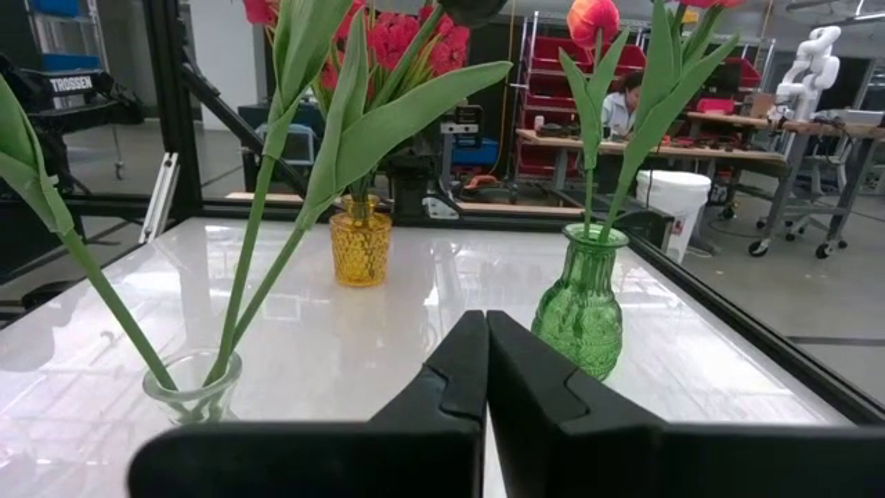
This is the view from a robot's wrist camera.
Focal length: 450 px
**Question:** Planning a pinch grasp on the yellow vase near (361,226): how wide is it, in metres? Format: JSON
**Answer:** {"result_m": 0.066}

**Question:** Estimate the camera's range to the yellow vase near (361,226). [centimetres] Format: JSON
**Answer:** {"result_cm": 50.9}

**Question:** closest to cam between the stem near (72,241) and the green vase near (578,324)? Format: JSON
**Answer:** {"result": "stem"}

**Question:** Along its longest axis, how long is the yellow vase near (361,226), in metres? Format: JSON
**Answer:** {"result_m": 0.097}

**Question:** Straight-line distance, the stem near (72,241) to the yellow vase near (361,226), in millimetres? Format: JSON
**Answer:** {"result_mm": 370}

